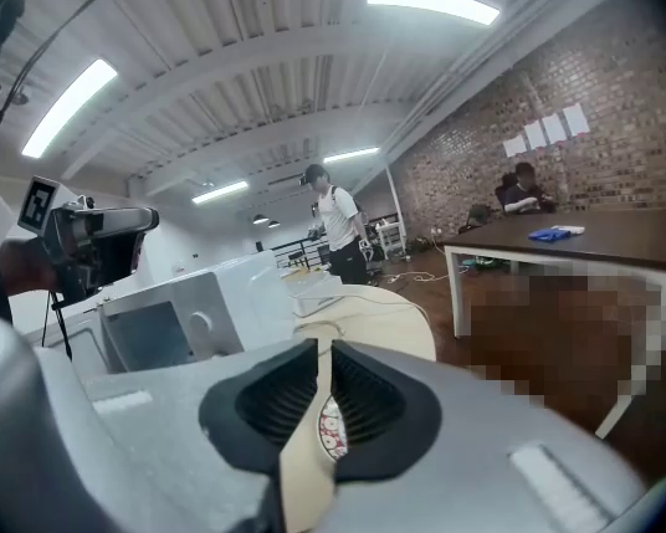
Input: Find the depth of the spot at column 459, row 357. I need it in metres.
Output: 1.03 m.
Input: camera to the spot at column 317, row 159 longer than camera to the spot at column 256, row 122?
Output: yes
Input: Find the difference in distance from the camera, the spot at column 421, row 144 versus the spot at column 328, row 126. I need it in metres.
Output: Close to 0.66 m.
